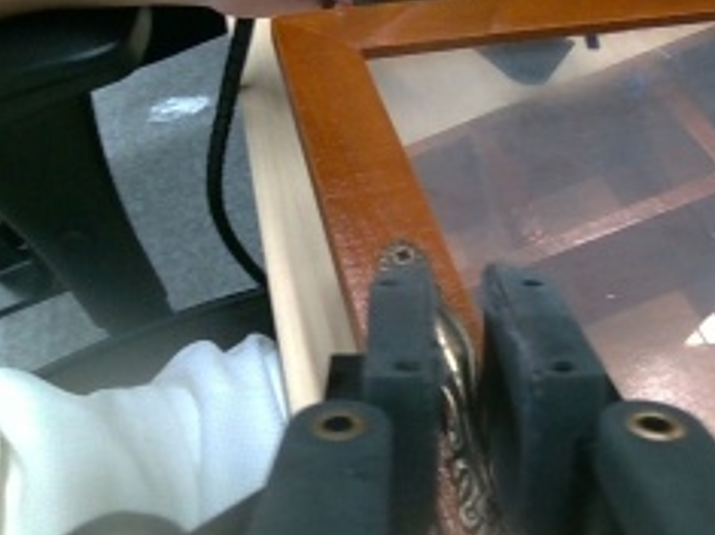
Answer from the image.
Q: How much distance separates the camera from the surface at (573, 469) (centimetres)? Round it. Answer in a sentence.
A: The distance from the camera to the surface at (573, 469) is 8 cm.
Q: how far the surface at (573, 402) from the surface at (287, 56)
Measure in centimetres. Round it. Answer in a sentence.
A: A straight line from the surface at (573, 402) to the surface at (287, 56) would be 16 cm long.
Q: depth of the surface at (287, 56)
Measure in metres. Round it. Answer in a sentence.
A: The distance between the lens and the surface at (287, 56) is 0.21 m.
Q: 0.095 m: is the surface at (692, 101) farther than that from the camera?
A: yes
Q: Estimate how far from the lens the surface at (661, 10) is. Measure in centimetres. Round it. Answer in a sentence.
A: Measured from the camera, the surface at (661, 10) is 22 cm away.
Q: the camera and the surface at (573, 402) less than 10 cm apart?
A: yes
